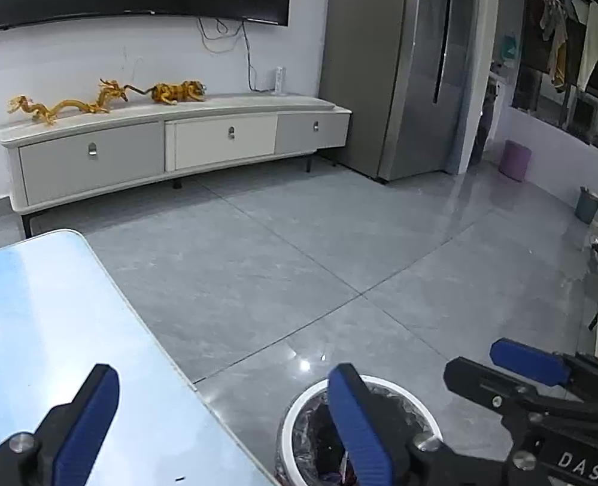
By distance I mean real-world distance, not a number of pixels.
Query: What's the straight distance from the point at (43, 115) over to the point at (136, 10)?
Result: 59.2 cm
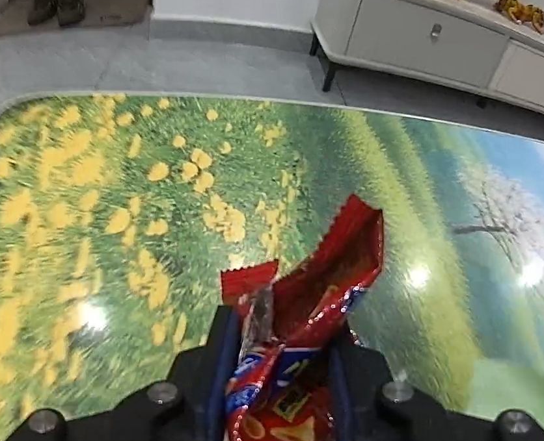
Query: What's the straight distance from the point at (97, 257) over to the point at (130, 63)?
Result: 125.0 cm
